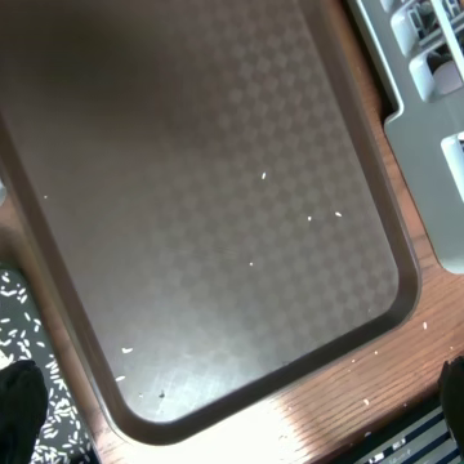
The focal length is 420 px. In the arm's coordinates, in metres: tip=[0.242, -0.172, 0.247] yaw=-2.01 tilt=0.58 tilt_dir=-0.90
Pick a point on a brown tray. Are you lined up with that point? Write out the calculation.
Brown tray: pixel (169, 111)
Where the gripper would land: (150, 291)
Error right in the image ≈ 0.012 m
Error up in the image ≈ 0.148 m
Image right, in the arm's axes = (cos(yaw), sin(yaw)) = (cos(-2.01), sin(-2.01)) = (-0.425, -0.905)
Image up, in the arm's axes = (-sin(yaw), cos(yaw)) = (0.905, -0.425)
Move = error right * image right + error up * image up = 0.012 * (-0.425, -0.905) + 0.148 * (0.905, -0.425) = (0.129, -0.074) m
New position = tip + move = (0.242, -0.172) + (0.129, -0.074) = (0.371, -0.246) m
Distance to move = sqrt(0.129^2 + (-0.074)^2) = 0.149 m
Lined up (within 0.02 m)? 0.149 >= 0.02, so no
